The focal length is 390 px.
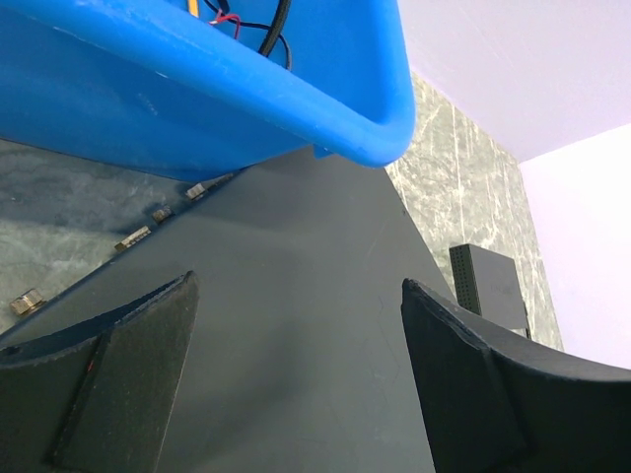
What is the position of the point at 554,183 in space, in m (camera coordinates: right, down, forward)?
(0.509, -0.117, 0.810)

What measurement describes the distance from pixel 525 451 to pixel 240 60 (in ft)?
0.349

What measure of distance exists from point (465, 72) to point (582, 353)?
57.4 cm

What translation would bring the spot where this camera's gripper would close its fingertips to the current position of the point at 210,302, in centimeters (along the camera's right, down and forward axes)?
(-4.0, 1.0, 2.1)

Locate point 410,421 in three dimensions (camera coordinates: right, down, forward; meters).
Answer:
(0.064, 0.121, 0.254)

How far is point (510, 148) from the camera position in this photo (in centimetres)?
78.7

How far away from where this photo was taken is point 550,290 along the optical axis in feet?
2.546

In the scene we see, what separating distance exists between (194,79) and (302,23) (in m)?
0.145

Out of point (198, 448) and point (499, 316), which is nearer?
point (198, 448)

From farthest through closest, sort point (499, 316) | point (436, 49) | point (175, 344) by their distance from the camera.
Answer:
point (436, 49) > point (499, 316) > point (175, 344)

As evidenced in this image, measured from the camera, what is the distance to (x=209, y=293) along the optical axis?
17.1 centimetres

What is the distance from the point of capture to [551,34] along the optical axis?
491 mm

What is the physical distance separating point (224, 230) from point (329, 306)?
0.079 metres

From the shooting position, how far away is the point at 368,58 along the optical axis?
0.180 meters

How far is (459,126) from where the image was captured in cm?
61.1

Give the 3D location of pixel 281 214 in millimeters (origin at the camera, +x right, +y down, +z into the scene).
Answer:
(-18, -14, 215)

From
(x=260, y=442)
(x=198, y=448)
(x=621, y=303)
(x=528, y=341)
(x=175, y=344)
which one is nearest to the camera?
(x=528, y=341)

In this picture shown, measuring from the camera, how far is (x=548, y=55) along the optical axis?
527mm

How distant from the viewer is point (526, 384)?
0.062 metres

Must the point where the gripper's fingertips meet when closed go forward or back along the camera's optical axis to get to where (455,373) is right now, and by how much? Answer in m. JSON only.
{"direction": "back", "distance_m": 0.056}

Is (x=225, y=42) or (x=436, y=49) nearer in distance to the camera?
(x=225, y=42)

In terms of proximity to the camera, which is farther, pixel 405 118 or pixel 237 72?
pixel 405 118

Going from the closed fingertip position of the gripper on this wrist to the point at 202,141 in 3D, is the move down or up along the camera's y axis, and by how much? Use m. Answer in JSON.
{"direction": "up", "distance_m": 0.059}

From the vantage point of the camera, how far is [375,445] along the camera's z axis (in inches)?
8.82

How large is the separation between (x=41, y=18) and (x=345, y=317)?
0.197 m

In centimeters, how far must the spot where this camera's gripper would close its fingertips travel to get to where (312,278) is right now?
7.2

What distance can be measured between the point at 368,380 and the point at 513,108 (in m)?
0.598
